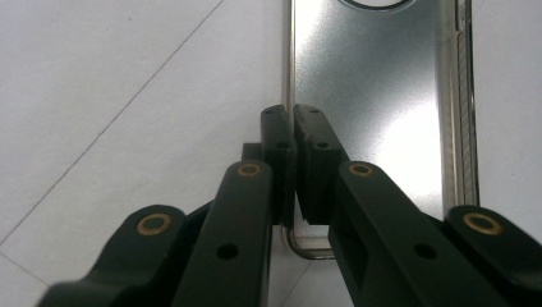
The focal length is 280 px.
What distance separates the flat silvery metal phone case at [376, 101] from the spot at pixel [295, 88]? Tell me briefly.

Close to 1.4 inches.

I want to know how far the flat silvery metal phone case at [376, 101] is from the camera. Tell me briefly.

Roughly 4.7 inches.

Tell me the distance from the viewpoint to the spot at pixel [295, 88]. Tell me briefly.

4.5 inches, roughly.

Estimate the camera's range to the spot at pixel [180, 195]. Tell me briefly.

Depth: 4.1 inches.

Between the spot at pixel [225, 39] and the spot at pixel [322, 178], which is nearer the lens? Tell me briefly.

It looks like the spot at pixel [322, 178] is nearer.

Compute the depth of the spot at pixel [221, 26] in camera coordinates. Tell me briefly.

Roughly 4.5 inches from the viewpoint.

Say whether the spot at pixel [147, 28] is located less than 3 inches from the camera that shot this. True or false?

false

